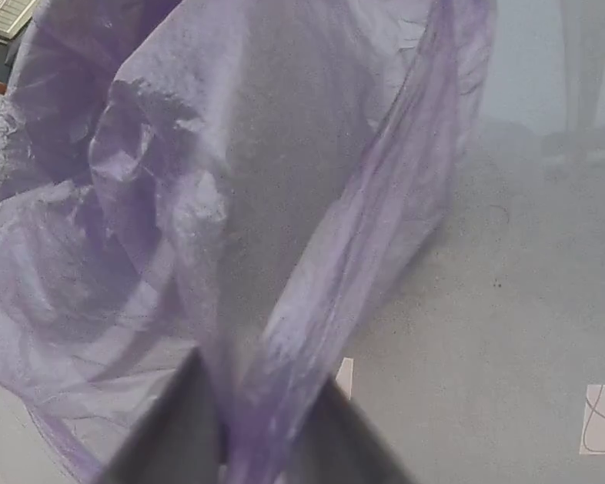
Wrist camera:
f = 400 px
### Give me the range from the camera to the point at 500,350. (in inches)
The point at 500,350 sits about 10.2 in away.

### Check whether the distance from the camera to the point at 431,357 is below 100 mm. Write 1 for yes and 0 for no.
0

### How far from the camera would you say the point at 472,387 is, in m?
Roughly 0.265 m from the viewpoint.

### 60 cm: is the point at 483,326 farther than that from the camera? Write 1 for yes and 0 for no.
0

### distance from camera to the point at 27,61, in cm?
Roughly 15.7 cm from the viewpoint.

